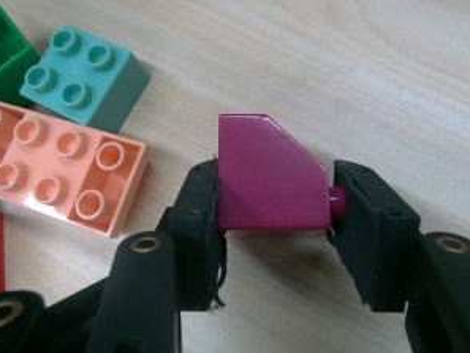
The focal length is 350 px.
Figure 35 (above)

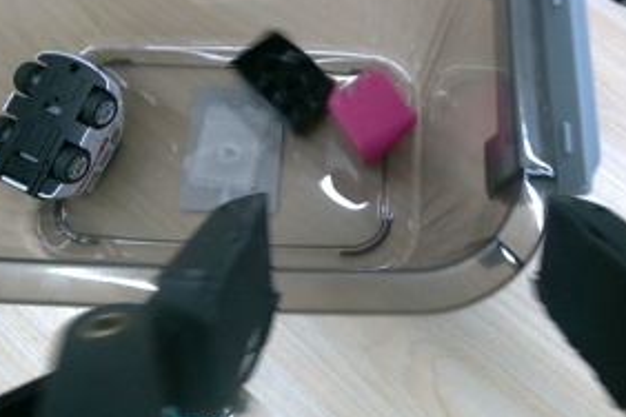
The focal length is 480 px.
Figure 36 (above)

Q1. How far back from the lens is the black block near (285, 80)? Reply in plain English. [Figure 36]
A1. That's 9.5 in.

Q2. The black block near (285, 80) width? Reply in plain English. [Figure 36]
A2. Roughly 1.2 in.

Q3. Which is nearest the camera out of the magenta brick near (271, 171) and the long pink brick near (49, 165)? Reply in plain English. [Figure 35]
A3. Closer: the magenta brick

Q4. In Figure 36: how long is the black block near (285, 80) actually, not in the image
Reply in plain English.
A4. About 2.0 in.

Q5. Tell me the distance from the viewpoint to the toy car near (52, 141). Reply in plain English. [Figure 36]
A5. It's about 8.4 in away.

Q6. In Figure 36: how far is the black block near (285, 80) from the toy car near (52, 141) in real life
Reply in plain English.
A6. Roughly 4.3 in in a straight line.

